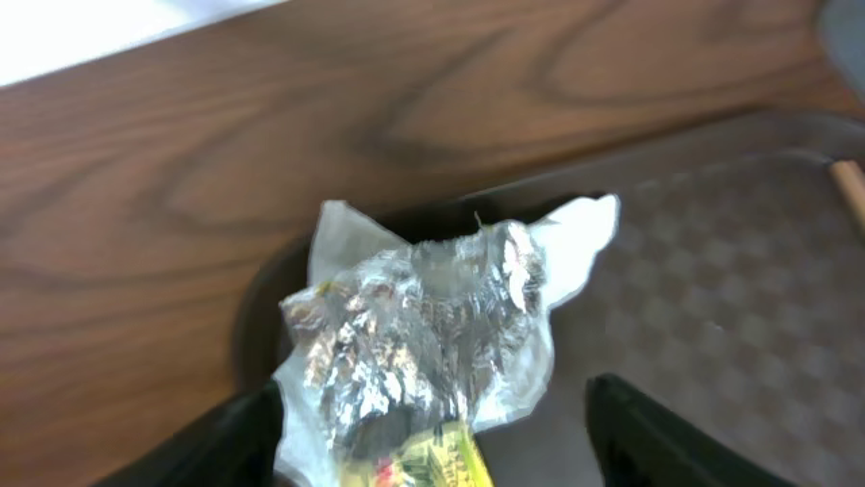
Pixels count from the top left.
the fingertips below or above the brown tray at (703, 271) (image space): below
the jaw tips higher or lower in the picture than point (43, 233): lower
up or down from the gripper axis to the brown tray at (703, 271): down
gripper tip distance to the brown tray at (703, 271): 15.3 centimeters
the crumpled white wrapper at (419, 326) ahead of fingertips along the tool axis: 5.5 centimeters
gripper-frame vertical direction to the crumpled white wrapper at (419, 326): down
